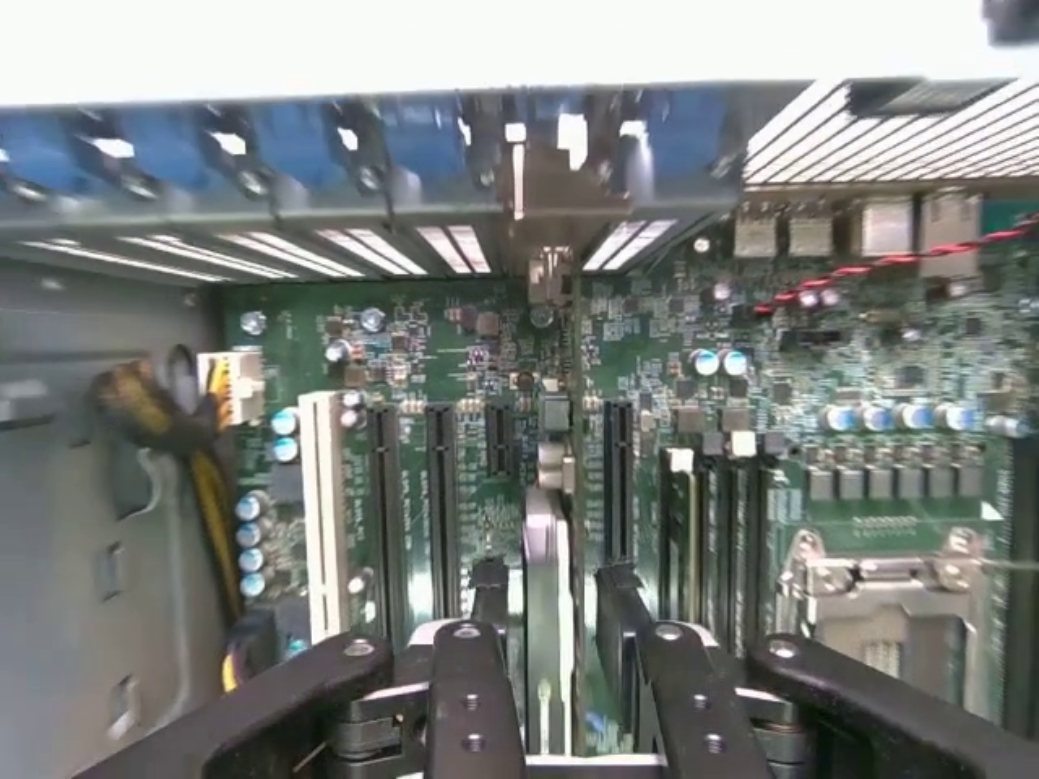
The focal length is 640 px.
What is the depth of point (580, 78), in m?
0.071
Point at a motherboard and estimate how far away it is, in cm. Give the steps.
Position in the image: (788, 442)
Endpoints: (239, 519), (1010, 467)
Size in the image = √((1010 − 239)² + (519 − 467)²) = 773 px
True size ≈ 27.0 cm
Depth = focal length × true size / size in the image = 640 × 27.0 / 773 = 22.4 cm
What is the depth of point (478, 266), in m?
0.193
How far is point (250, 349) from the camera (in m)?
0.220
